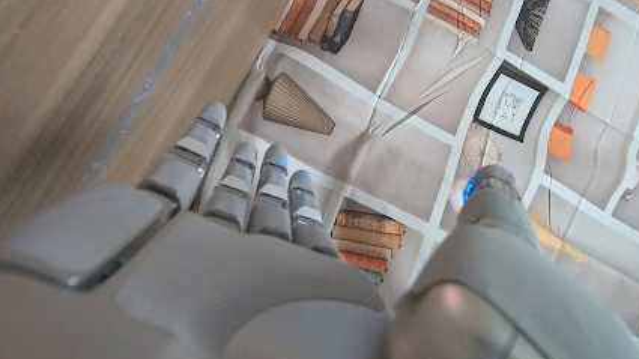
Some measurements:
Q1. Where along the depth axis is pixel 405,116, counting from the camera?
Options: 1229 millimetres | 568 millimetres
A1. 568 millimetres

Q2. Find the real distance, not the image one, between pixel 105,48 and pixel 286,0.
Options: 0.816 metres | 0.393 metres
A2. 0.393 metres

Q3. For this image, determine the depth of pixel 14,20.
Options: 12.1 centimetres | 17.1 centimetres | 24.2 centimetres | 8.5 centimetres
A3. 12.1 centimetres

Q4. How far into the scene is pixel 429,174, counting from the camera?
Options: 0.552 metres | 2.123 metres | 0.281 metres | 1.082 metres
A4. 0.552 metres

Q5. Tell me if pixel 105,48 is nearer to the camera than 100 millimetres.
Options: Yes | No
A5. No

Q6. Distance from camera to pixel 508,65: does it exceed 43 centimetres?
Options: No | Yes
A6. Yes

